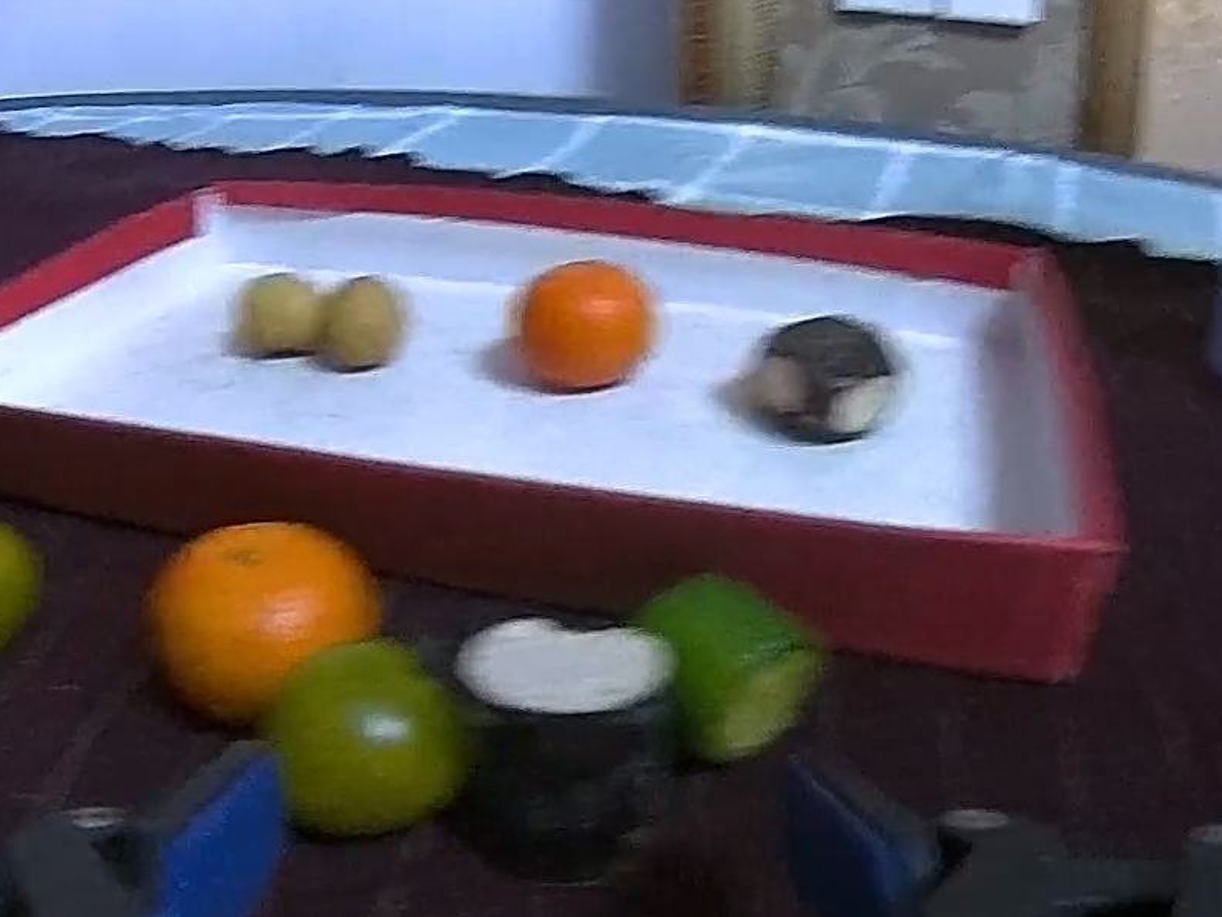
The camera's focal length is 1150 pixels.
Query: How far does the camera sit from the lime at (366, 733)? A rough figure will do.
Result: 18 cm.
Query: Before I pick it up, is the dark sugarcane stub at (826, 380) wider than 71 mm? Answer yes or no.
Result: No.
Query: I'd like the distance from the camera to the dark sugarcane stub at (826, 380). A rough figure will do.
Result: 29 cm.
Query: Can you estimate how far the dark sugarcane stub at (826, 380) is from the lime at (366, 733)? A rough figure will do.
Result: 17 cm.
